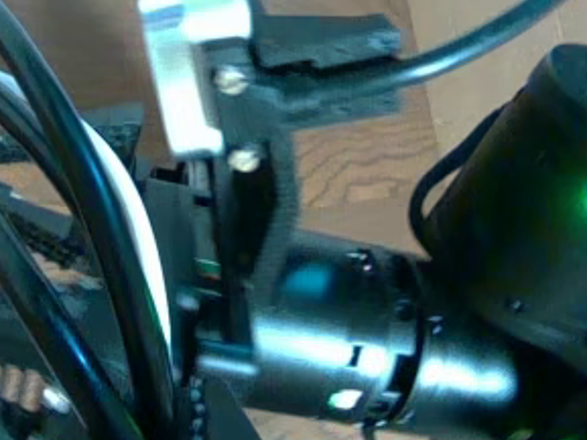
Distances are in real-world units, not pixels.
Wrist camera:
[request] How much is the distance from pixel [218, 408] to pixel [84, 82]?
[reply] Straight line: 0.388 meters.
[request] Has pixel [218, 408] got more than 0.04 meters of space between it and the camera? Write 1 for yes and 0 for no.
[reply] 1
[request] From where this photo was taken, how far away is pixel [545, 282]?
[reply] Maybe 0.175 meters.
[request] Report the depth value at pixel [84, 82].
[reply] Depth: 0.428 meters.
